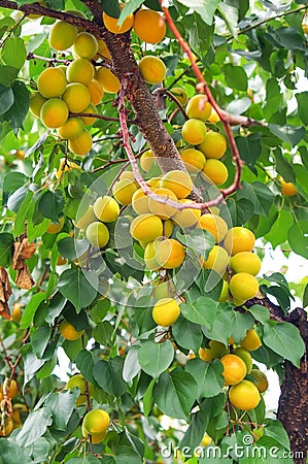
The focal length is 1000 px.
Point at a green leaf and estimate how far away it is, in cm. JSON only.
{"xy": [175, 393], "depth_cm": 128.1}
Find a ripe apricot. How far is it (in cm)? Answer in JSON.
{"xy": [149, 26], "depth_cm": 131.8}
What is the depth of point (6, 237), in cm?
159.8
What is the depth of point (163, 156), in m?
1.39
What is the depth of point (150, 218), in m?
1.29
